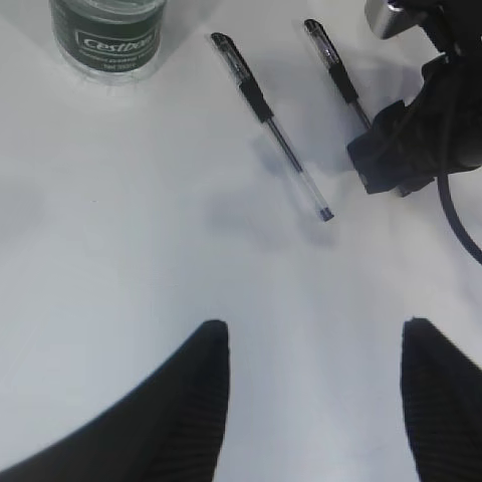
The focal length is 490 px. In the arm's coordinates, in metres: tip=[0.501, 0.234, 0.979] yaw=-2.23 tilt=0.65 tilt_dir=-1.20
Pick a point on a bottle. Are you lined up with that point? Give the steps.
Bottle: pixel (107, 37)
Spot straight below the gripper: (190, 329)
Error right in the picture ≈ -0.059 m
Error up in the picture ≈ 0.148 m
Picture right, in the arm's axes = (cos(yaw), sin(yaw)) = (cos(-2.23), sin(-2.23)) = (-0.612, -0.790)
Picture up, in the arm's axes = (-sin(yaw), cos(yaw)) = (0.790, -0.612)
Move = error right × picture right + error up × picture up = -0.059 × (-0.612, -0.790) + 0.148 × (0.790, -0.612) = (0.153, -0.044) m
Target = tip + move = (0.501, 0.234) + (0.153, -0.044) = (0.654, 0.190) m
Distance to move = √(0.153² + (-0.044)²) = 0.159 m
Lined up (within 0.02 m)? 0.159 ≥ 0.02, so no
